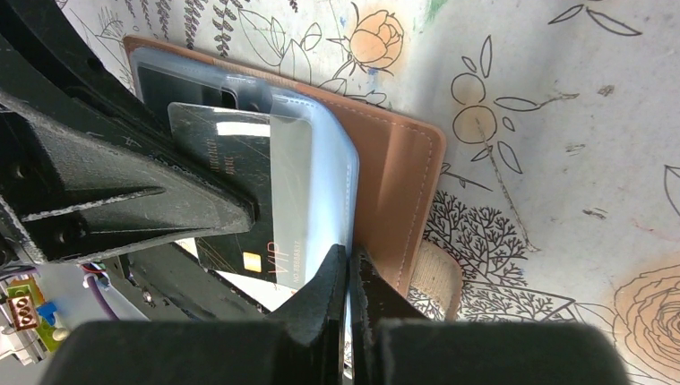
The depth of the spot at column 161, row 52 is 6.7in.
The estimated depth of the spot at column 42, row 179 from the camera is 5.7in.
Of the spot at column 193, row 382 and the spot at column 489, row 145, the more distant from the viewpoint is the spot at column 489, row 145.
The z-distance from the camera to the spot at column 438, row 155 is 4.7in.
The spot at column 409, row 226 lies at roughly 5.2in from the camera.
The camera is separated from the spot at column 47, row 254 by 5.9in.
The Euclidean distance from the spot at column 193, row 382 to the spot at column 42, row 179 measures 6.0in.
